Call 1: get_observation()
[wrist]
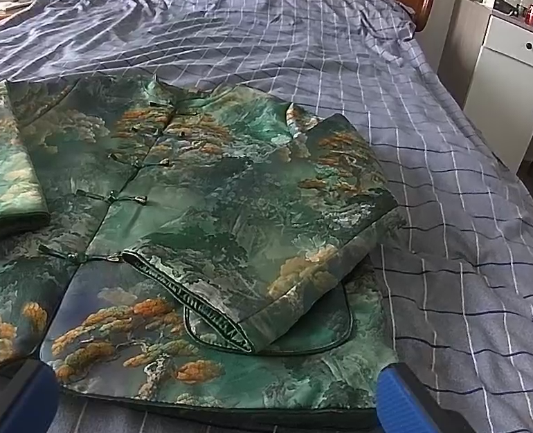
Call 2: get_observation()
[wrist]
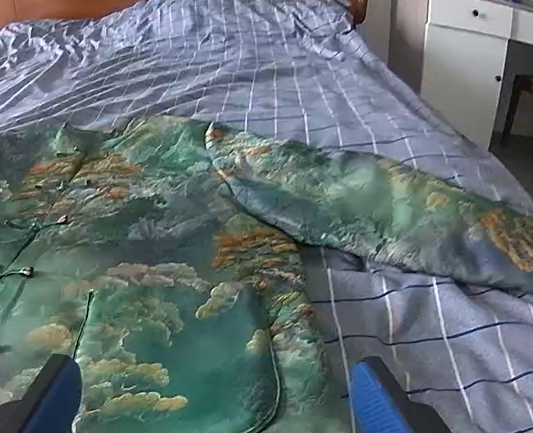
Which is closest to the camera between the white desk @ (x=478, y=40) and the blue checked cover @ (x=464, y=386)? the blue checked cover
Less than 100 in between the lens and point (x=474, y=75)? Yes
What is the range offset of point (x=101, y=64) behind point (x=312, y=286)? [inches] Estimated 31.7 in.
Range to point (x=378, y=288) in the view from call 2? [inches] It's roughly 14.7 in from the lens.
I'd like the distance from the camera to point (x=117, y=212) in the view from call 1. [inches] I'd say 16.3 in.
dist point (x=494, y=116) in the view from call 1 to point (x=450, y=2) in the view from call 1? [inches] I'd say 25.7 in.
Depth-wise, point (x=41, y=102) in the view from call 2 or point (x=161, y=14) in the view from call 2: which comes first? Closer: point (x=41, y=102) in the view from call 2
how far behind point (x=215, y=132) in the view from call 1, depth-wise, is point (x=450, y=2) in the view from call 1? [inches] 48.5 in behind.
